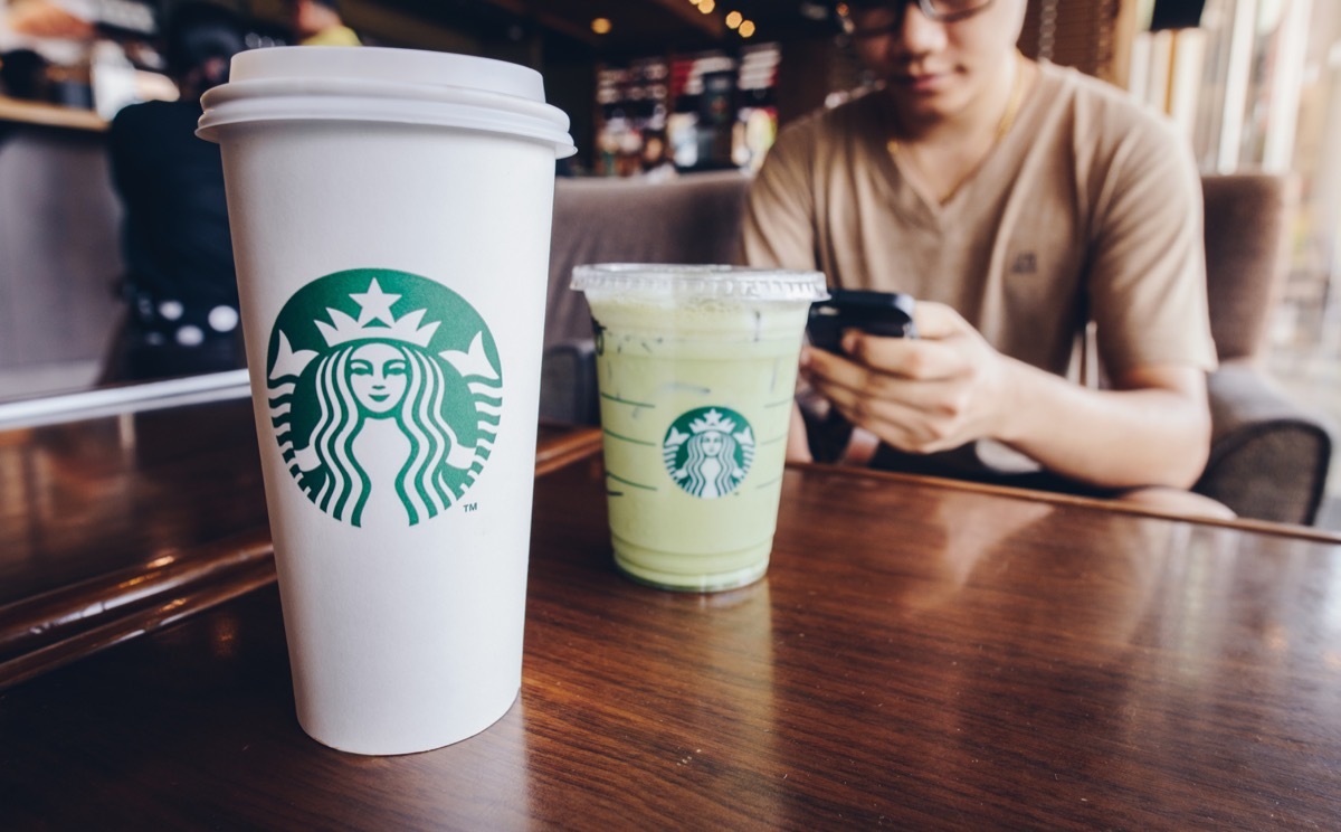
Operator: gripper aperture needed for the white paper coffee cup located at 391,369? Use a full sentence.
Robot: The white paper coffee cup located at 391,369 is approximately 7.6 cm in width.
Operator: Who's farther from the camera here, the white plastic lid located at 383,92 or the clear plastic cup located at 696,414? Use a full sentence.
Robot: Of the white plastic lid located at 383,92 and the clear plastic cup located at 696,414, the more remote from the camera is the clear plastic cup.
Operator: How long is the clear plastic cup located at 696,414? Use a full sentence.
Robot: Lengthwise, the clear plastic cup located at 696,414 comes in at around 12.6 cm.
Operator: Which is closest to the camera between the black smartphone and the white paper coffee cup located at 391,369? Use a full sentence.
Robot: Of the black smartphone and the white paper coffee cup located at 391,369, nearest the camera position is the white paper coffee cup.
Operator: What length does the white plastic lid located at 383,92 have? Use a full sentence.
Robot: In real life, the white plastic lid located at 383,92 is about 9.2 cm long.
